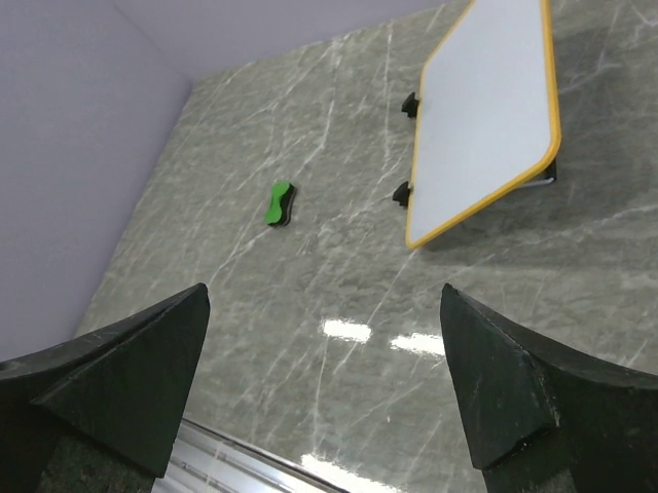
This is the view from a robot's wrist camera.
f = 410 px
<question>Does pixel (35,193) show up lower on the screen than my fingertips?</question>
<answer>No.</answer>
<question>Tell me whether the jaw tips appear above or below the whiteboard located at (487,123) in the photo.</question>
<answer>Below.</answer>
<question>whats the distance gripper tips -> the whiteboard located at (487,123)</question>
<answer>Approx. 30.1 cm.</answer>
